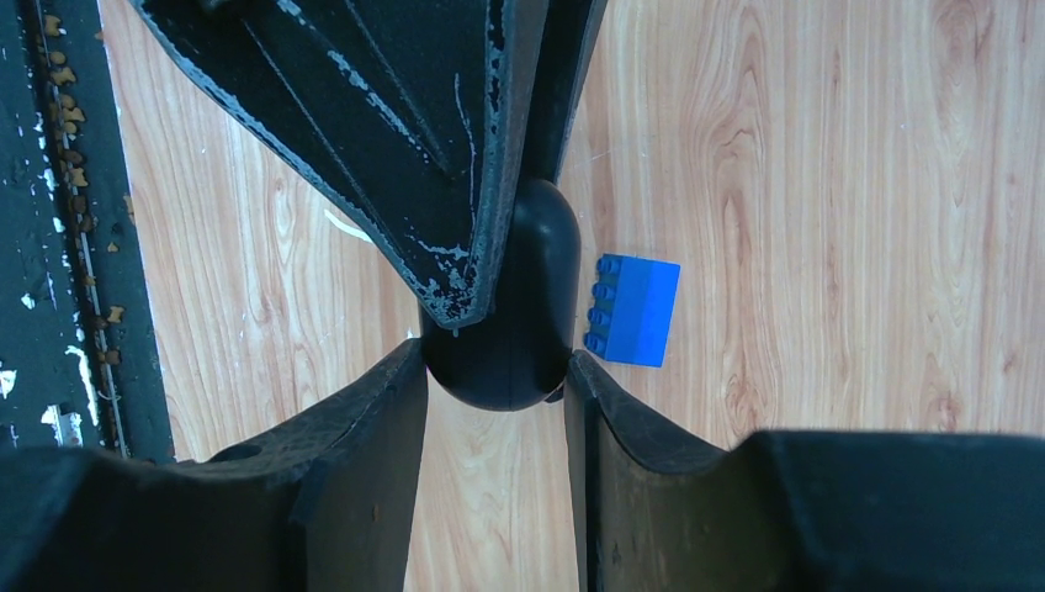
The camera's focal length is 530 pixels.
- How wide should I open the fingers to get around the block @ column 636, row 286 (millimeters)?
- The physical width of the block @ column 636, row 286 comes out to 47 millimeters.
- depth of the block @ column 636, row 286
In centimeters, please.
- The block @ column 636, row 286 lies at roughly 31.4 centimeters from the camera.
